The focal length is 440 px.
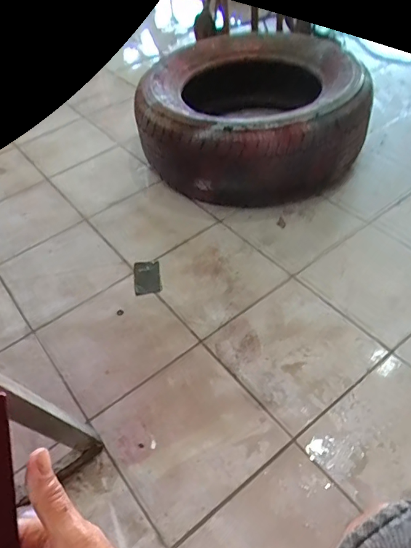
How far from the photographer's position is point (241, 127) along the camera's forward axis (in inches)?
44.42

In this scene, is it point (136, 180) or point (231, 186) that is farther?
point (136, 180)

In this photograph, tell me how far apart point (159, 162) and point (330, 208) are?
0.533 meters

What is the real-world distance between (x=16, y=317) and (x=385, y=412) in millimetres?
878

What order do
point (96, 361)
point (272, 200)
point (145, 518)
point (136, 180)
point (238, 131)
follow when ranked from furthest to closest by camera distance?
point (136, 180), point (272, 200), point (238, 131), point (96, 361), point (145, 518)

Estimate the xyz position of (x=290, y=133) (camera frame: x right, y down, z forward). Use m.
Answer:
(0.220, -0.364, 1.143)

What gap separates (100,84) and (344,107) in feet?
4.877

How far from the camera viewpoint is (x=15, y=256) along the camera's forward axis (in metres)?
1.263

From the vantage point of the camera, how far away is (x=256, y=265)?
3.781ft

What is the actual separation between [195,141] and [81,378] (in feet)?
2.187

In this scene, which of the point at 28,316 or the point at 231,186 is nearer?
the point at 28,316

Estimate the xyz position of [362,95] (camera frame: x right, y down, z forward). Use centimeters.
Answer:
(41.8, -47.6, 117.6)

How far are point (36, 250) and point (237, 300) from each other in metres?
0.615

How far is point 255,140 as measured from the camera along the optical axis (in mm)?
1147

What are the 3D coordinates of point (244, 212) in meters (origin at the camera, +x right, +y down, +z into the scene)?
(0.111, -0.174, 1.251)

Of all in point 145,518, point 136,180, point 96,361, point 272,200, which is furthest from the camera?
point 136,180

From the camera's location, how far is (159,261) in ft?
3.899

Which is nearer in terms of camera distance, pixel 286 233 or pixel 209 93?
pixel 286 233

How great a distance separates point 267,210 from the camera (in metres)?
1.252

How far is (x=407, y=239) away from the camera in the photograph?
1.135 metres

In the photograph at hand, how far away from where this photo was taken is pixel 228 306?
1071mm

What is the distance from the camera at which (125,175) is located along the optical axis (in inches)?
59.48

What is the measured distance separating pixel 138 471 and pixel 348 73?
1.159m
